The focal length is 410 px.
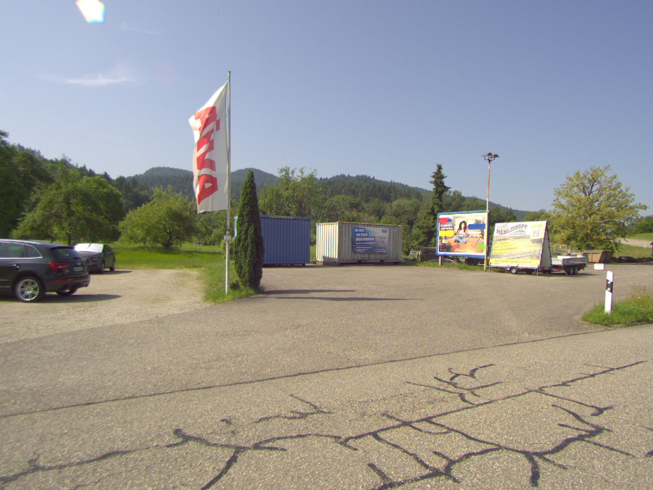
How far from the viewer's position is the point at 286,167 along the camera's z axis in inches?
1839

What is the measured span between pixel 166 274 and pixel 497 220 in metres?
19.0

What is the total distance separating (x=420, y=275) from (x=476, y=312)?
8580mm

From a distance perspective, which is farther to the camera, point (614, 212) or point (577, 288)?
point (614, 212)

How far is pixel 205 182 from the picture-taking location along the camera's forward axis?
11.1 metres

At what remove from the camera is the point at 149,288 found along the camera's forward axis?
14016mm

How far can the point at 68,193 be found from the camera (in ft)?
140

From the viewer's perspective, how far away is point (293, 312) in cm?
912

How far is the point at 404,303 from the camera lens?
36.1 feet

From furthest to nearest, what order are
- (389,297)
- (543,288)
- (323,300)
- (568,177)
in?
(568,177) → (543,288) → (389,297) → (323,300)

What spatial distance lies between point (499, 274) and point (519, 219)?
5335 millimetres

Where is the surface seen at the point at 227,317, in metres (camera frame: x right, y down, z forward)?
(-2.07, 1.44, 8.51)

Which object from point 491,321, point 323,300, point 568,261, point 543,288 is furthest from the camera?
point 568,261

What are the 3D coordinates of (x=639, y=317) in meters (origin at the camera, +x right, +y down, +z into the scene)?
(7.63, 1.69, 10.11)

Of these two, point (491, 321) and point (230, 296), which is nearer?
point (491, 321)

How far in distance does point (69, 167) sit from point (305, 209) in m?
25.2

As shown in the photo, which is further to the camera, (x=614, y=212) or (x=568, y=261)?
(x=614, y=212)

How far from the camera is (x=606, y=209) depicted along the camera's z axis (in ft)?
148

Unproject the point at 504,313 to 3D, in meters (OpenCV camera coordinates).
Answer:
(4.27, 1.58, 9.91)

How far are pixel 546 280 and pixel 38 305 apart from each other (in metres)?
17.7

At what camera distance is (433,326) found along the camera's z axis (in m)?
8.22

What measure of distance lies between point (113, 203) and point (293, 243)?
2617 inches

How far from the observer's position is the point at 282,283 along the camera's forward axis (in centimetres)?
1421
